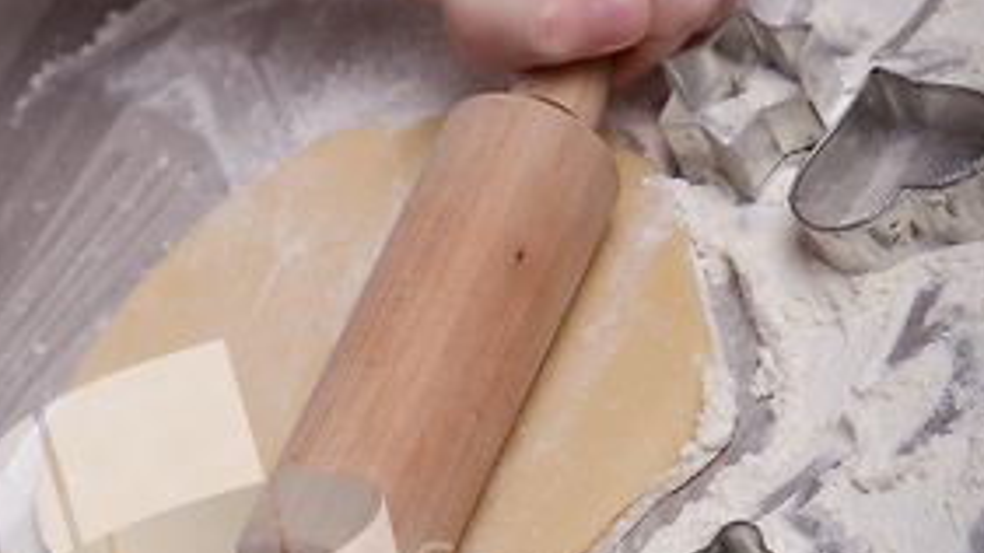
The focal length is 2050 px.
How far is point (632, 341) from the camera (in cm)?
47.1
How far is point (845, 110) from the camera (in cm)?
48.1
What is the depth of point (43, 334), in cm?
53.8
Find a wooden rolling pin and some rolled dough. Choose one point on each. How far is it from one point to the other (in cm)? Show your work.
Wooden rolling pin: at (442, 355), depth ≈ 44.2 cm
Rolled dough: at (313, 288), depth ≈ 50.1 cm
Gap in the image plane ≈ 3.8 cm
Depth gap = 50.1 - 44.2 = 5.9 cm
Total distance = sqrt(gap in the image plane^2 + depth gap^2) = sqrt(3.8^2 + 5.9^2) = 7.0 cm
